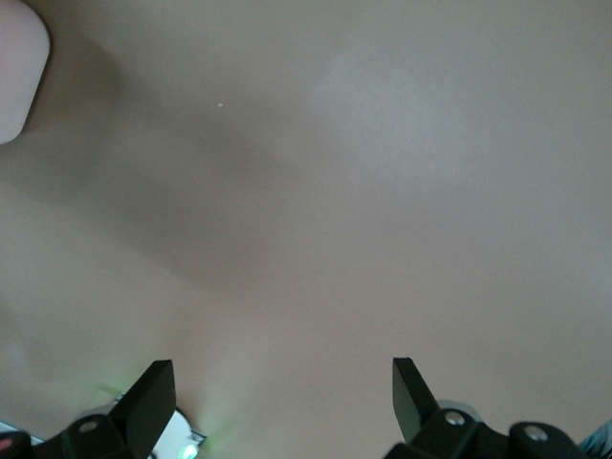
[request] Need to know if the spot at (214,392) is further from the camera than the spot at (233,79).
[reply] yes
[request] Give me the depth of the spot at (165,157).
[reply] 53.7 centimeters
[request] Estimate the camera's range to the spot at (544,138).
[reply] 50.8 centimeters
